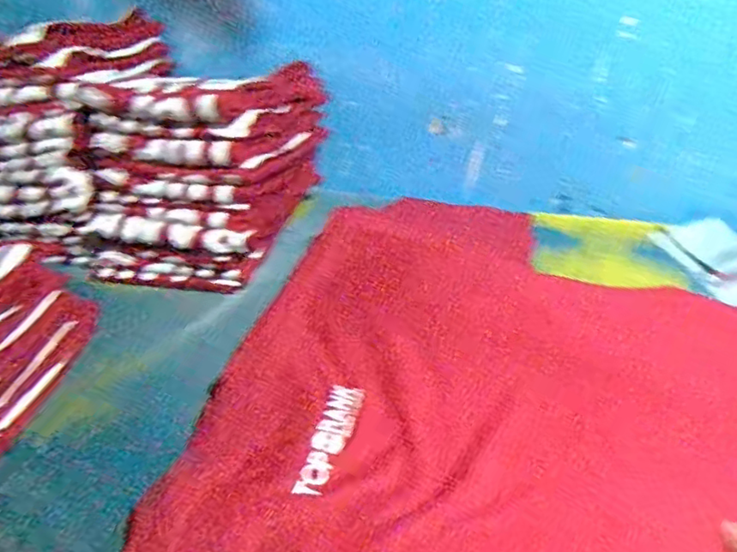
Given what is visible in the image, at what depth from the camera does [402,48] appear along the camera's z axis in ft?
2.73

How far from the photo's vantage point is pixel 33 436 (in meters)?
0.68

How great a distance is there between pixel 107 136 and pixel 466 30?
1.629 ft

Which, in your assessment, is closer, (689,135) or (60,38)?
(60,38)

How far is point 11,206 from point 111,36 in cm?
26.6

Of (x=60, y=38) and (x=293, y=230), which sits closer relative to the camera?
(x=60, y=38)

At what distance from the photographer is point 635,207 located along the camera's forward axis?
0.91 meters

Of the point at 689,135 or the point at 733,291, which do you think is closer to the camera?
the point at 733,291

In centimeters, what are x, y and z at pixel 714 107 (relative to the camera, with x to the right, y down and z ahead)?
(48.9, -23.9, 81.2)

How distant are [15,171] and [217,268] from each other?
27.4 cm

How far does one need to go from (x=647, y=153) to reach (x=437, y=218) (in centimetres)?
34.4

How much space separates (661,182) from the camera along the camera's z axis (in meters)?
0.88

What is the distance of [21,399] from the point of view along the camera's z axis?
26.55 inches

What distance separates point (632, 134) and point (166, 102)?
0.65m

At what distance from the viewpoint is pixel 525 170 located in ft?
3.06

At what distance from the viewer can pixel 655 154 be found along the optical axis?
2.850 ft

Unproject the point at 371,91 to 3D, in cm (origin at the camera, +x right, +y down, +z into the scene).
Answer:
(0.5, -26.9, 86.0)

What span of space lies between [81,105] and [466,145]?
0.53 metres

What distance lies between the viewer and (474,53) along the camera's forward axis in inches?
33.37

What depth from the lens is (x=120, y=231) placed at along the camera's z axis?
30.85 inches

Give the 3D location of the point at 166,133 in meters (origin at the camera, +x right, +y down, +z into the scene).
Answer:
(-0.242, -0.173, 0.729)
